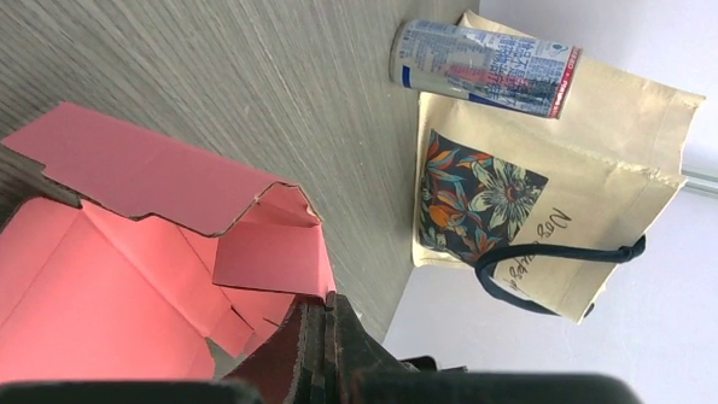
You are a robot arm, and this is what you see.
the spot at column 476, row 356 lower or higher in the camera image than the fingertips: lower
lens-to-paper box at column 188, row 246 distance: 0.193 m
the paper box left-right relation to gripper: left
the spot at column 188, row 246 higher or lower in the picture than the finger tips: higher
